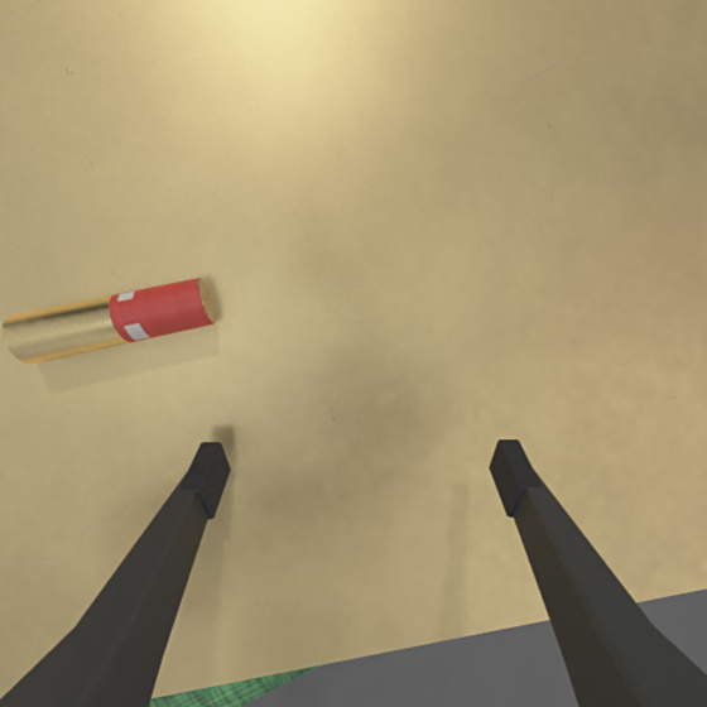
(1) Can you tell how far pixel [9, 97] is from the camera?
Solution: From the viewpoint of this photo, pixel [9, 97] is 3.7 inches away.
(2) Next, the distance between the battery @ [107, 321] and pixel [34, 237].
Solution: Measured in 3D, the distance from the battery @ [107, 321] to pixel [34, 237] is 1.4 inches.
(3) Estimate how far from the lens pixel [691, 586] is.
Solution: From the lens, pixel [691, 586] is about 6.8 inches away.
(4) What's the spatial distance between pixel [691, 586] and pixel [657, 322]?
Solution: Going straight from pixel [691, 586] to pixel [657, 322] covers 5.5 inches.
